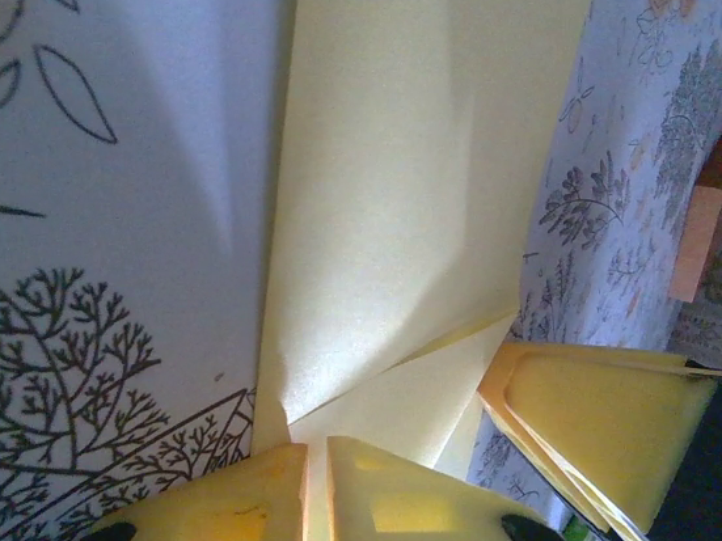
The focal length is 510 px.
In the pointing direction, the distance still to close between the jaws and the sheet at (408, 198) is 0.9in.
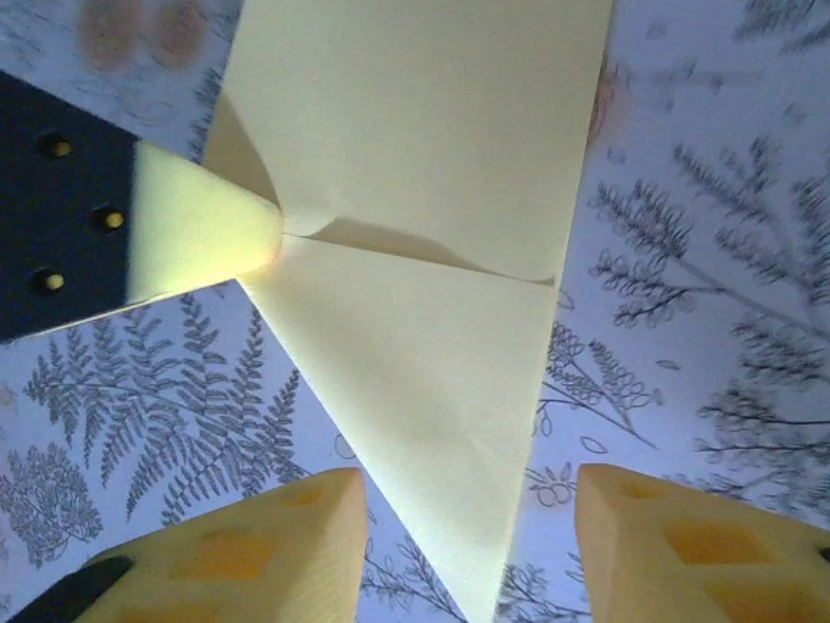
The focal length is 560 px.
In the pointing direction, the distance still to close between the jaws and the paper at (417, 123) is 3.6in.
